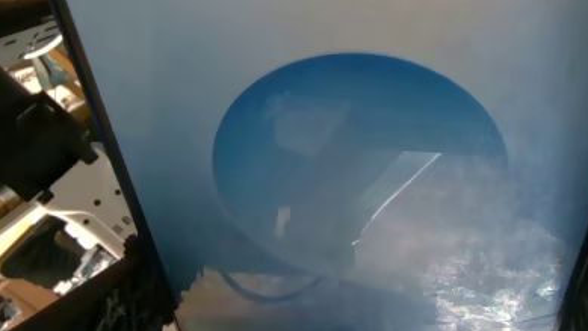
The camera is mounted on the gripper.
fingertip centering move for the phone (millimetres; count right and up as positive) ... [+1, +55]
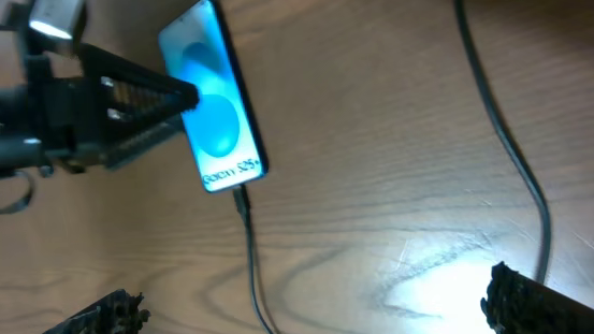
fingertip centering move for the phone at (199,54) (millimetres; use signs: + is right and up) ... [-88, +48]
